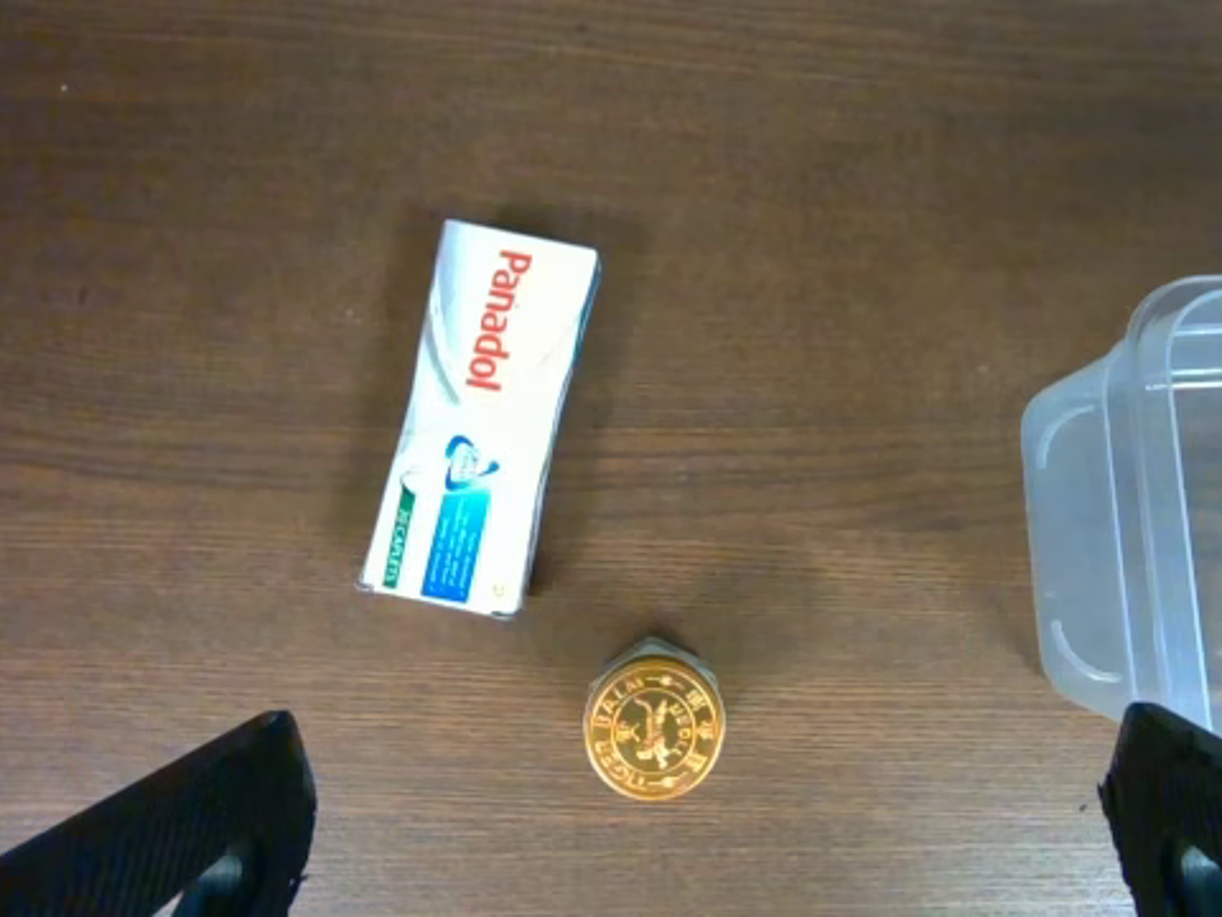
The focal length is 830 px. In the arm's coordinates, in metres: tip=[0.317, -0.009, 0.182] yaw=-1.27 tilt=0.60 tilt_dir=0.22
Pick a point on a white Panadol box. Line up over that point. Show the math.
White Panadol box: at (515, 281)
Going straight down, the gripper lands at: (684, 638)
Gap right in the picture ≈ -0.057 m
Gap up in the picture ≈ 0.114 m
Picture right, in the arm's axes = (cos(yaw), sin(yaw)) = (cos(-1.27), sin(-1.27)) = (0.296, -0.955)
Picture up, in the arm's axes = (-sin(yaw), cos(yaw)) = (0.955, 0.296)
Move = gap right × picture right + gap up × picture up = -0.057 × (0.296, -0.955) + 0.114 × (0.955, 0.296) = (0.092, 0.088) m
Target = tip + move = (0.317, -0.009) + (0.092, 0.088) = (0.409, 0.079) m
Length of the move = √(0.092² + 0.088²) = 0.127 m
Lined up already (within 0.02 m)? 0.127 ≥ 0.02, so no
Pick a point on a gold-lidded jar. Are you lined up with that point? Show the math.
Gold-lidded jar: at (655, 714)
Going straight down, the gripper lands at: (684, 638)
Gap right in the picture ≈ -0.009 m
Gap up in the picture ≈ -0.018 m
Picture right, in the arm's axes = (cos(yaw), sin(yaw)) = (cos(-1.27), sin(-1.27)) = (0.296, -0.955)
Picture up, in the arm's axes = (-sin(yaw), cos(yaw)) = (0.955, 0.296)
Move = gap right × picture right + gap up × picture up = -0.009 × (0.296, -0.955) + (-0.018) × (0.955, 0.296) = (-0.020, 0.003) m
Target = tip + move = (0.317, -0.009) + (-0.020, 0.003) = (0.297, -0.006) m
Length of the move = √((-0.020)² + 0.003²) = 0.02022 m
Lined up (within 0.02 m)? 0.02022 ≥ 0.02, so no
